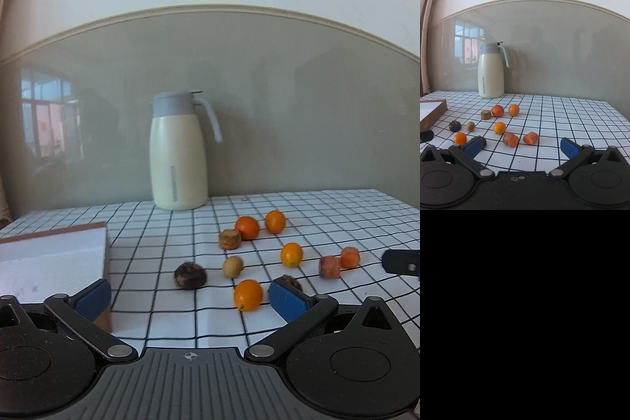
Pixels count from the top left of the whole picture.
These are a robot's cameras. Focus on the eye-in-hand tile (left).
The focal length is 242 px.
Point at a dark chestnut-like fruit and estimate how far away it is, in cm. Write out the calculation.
Position in the image: (190, 275)
Endpoints: (174, 276), (206, 276)
Apparent span = 206 - 174 = 32 px
Actual span ≈ 3.9 cm
Depth = focal length · actual span / apparent span = 242 · 3.9 / 32 = 29.5 cm
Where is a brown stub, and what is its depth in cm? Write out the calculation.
Position in the image: (229, 239)
Endpoints: (218, 239), (241, 239)
Apparent span = 241 - 218 = 23 px
Actual span ≈ 3.6 cm
Depth = focal length · actual span / apparent span = 242 · 3.6 / 23 = 37.9 cm
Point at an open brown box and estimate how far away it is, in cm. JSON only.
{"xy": [19, 258], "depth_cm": 35.2}
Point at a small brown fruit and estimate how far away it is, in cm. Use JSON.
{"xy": [231, 266], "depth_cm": 28.7}
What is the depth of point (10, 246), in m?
0.341
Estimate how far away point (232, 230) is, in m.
0.375
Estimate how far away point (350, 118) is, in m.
0.577
